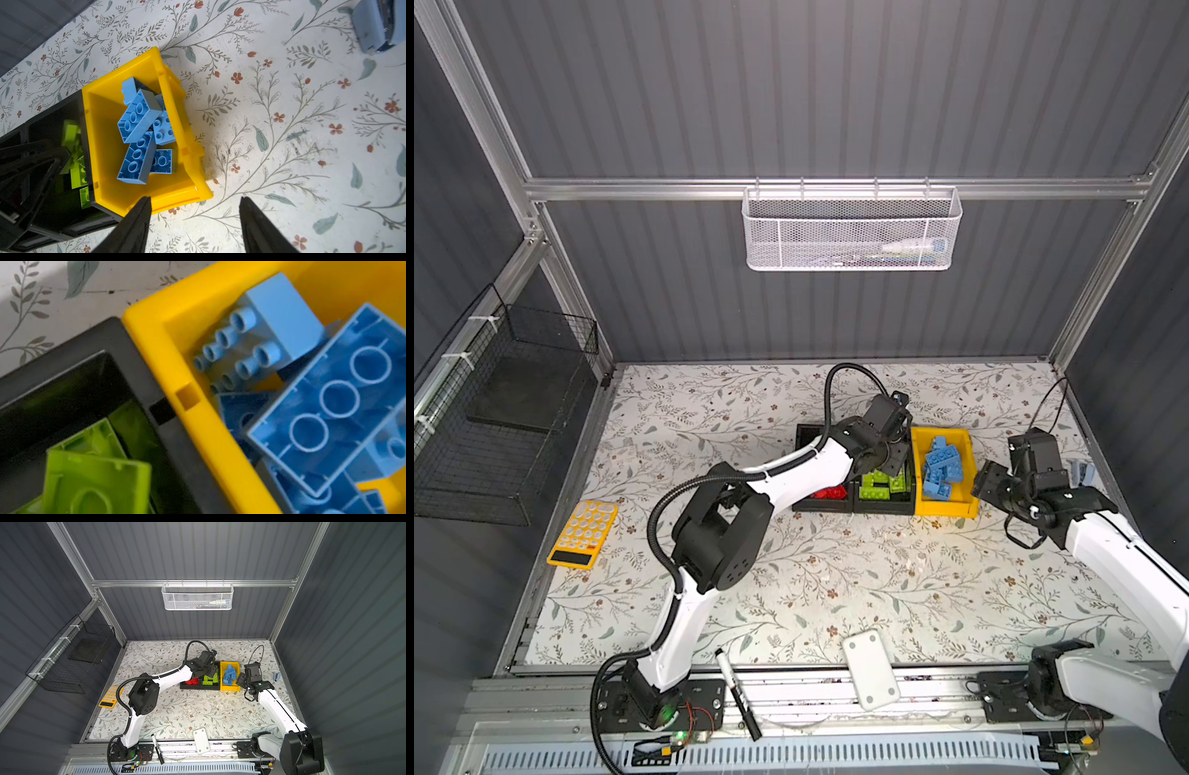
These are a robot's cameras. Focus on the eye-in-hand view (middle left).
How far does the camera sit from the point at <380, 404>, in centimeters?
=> 15 centimeters or so.
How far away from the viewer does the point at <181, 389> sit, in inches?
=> Depth: 5 inches.
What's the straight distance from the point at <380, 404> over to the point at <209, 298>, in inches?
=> Just about 3 inches.
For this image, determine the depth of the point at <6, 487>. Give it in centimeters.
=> Approximately 16 centimeters.
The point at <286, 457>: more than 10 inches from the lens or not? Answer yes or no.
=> No.
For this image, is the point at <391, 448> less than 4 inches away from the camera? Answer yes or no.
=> No.
